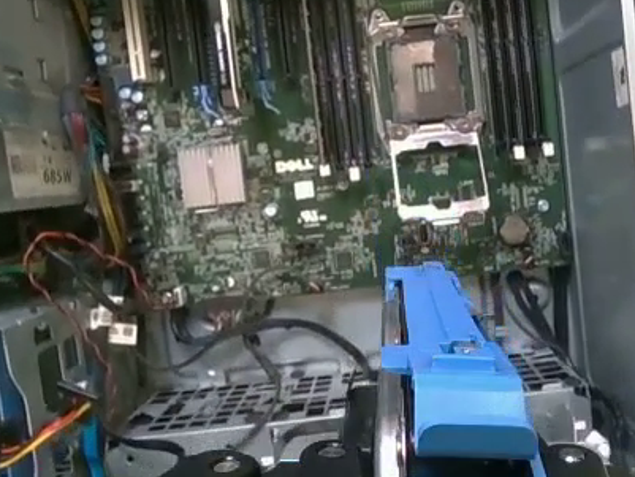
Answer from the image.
**Not the pixel distance, the real one: how far is the surface at (x=198, y=370) from the surface at (x=125, y=339)? (in centimeters) Digits only.**
7.3

**depth of the surface at (x=64, y=370)
(in centimeters) Digits only.**
39.4

**What's the z-distance of the surface at (x=198, y=370) from the camera? (in centimeters) Digits only.**
49.4

**Tell me how far into the scene the surface at (x=29, y=89) sits, measured from the camera. (in centimeters) Digits only.**
39.0

**What is the depth value of the surface at (x=187, y=192)? (in centimeters) Digits only.**
46.2

**Give me the depth of the surface at (x=78, y=260). (in centimeters) Digits only.**
41.2

**Is the surface at (x=475, y=183) out past 21 cm from the camera? True or false?**
True.

**Estimate the camera's range to the surface at (x=125, y=339). (in centimeters) Digits only.**
44.1

